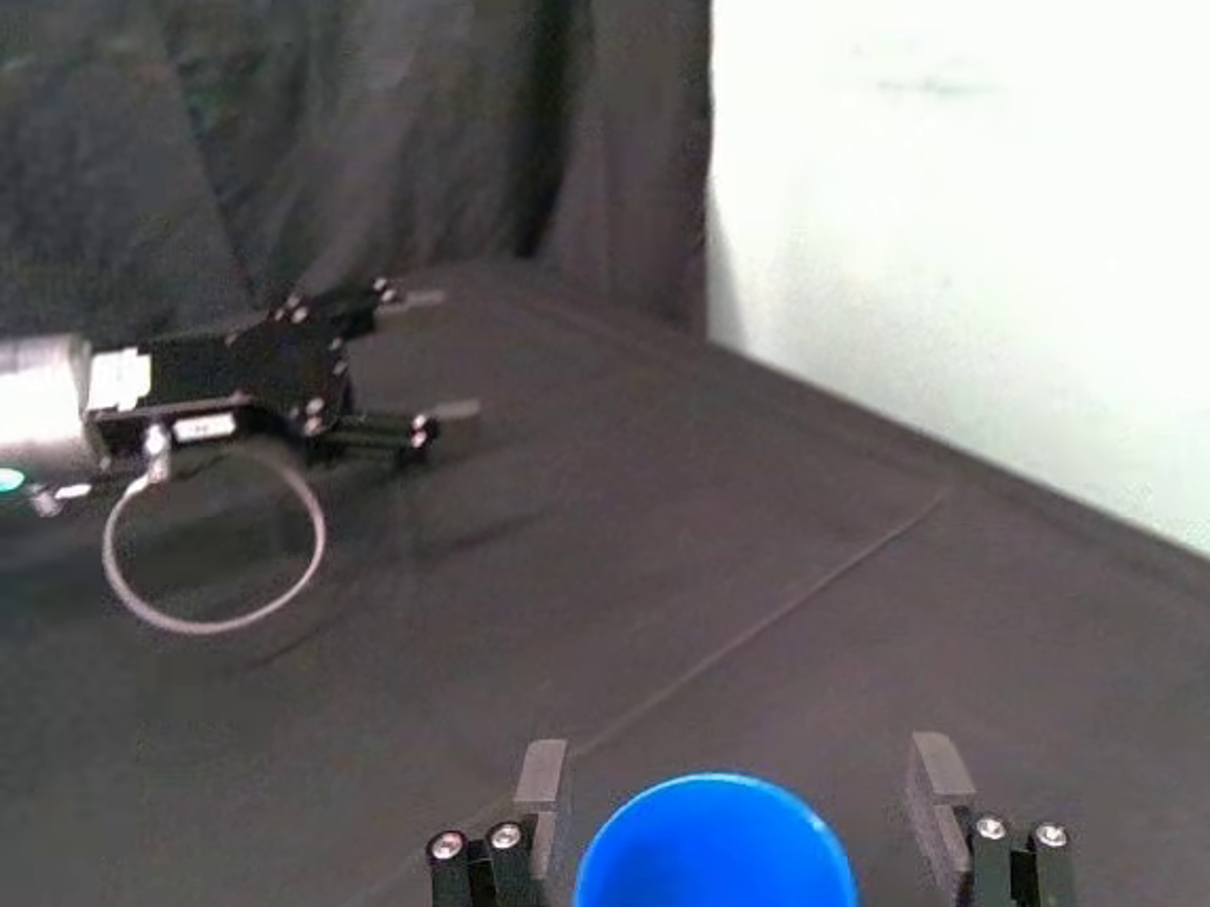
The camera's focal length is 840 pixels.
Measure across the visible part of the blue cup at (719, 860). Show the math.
Actual size ≈ 6.2 cm
Endpoints: (579, 875), (841, 848)
Size in pixels = √((841 − 579)² + (875 − 848)²) = 263 px
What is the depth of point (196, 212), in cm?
69.2
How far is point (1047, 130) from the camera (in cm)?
66.8
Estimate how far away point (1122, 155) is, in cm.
63.1
